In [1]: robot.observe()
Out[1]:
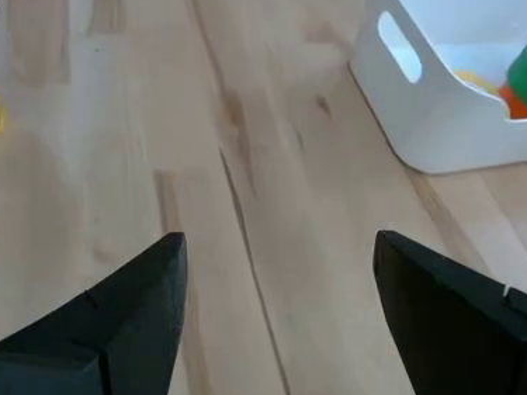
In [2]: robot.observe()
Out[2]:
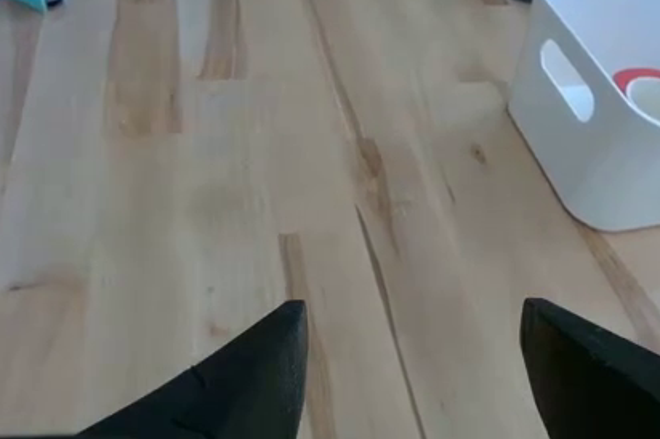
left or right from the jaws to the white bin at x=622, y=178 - Right.
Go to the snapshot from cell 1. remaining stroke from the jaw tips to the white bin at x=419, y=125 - 7.1 in.
